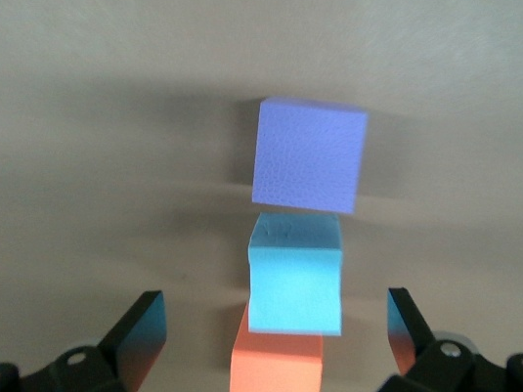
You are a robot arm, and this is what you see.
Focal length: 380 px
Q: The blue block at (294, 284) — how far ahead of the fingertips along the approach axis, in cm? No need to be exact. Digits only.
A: 6
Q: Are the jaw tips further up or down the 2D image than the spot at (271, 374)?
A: up
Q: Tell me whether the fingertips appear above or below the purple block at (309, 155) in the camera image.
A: below
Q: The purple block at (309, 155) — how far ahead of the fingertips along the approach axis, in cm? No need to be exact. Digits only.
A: 6
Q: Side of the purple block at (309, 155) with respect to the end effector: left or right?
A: right
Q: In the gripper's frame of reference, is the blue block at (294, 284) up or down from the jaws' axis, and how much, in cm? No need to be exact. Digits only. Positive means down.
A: 2
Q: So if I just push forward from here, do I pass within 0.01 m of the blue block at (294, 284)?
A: no
